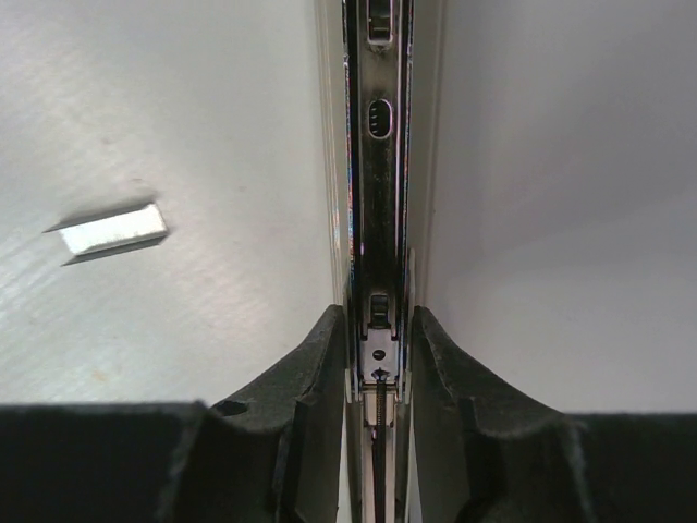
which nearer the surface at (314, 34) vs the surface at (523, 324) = the surface at (314, 34)
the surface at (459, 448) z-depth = 6 cm
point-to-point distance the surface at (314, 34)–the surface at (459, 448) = 12 cm
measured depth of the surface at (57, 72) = 14 cm
